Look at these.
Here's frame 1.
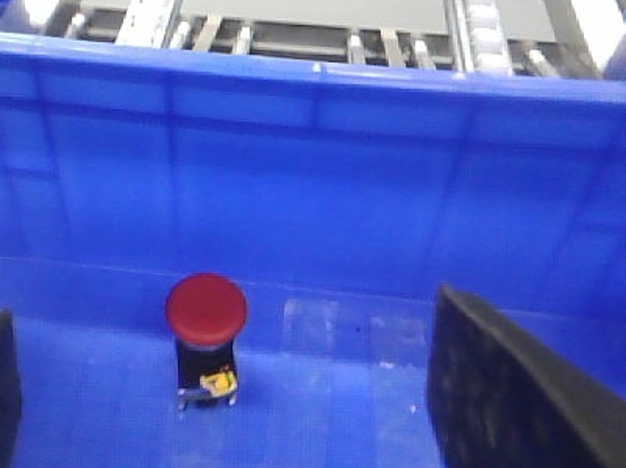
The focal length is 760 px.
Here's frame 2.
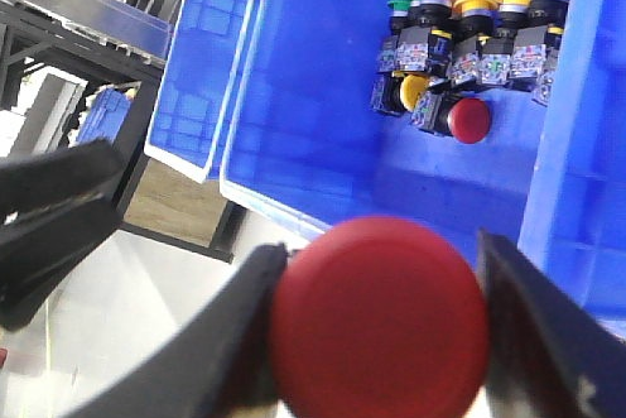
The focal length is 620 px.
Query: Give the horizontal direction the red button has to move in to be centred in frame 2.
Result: Left
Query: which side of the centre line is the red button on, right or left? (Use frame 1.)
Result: Left
